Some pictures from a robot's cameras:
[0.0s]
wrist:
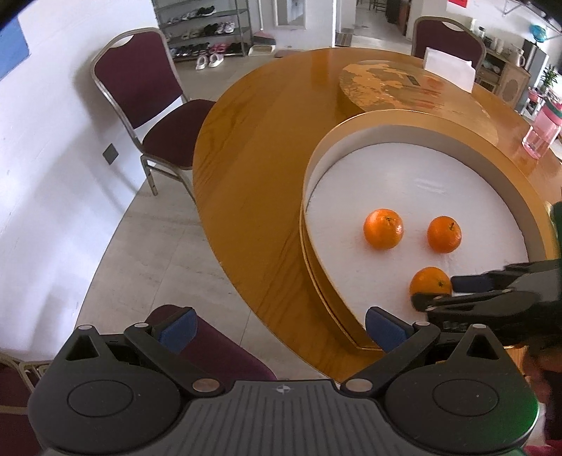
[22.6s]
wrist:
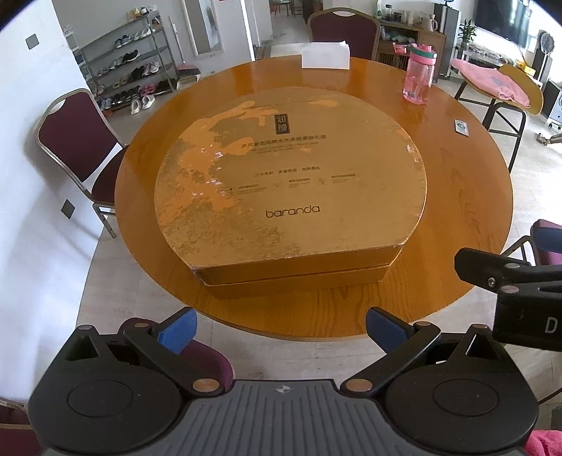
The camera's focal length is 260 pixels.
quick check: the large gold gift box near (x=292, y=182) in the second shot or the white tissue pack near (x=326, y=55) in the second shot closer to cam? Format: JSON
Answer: {"result": "large gold gift box"}
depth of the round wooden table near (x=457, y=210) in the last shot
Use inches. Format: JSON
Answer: {"result_in": 15.4}
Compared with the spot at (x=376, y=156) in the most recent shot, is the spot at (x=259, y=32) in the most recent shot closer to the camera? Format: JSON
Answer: {"result": false}
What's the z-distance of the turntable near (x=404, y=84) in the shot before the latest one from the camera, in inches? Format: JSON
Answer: {"result_in": 17.4}
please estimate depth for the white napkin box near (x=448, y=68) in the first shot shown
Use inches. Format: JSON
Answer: {"result_in": 20.3}
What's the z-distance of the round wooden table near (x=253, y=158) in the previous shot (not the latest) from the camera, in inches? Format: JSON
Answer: {"result_in": 15.5}
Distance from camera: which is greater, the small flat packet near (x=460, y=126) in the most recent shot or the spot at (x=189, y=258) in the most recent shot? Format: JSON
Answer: {"result": "small flat packet near (x=460, y=126) in the most recent shot"}
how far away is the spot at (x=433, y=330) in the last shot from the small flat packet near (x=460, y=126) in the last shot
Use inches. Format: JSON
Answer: {"result_in": 27.3}
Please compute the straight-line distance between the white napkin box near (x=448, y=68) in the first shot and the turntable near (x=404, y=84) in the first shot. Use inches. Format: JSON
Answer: {"result_in": 11.3}
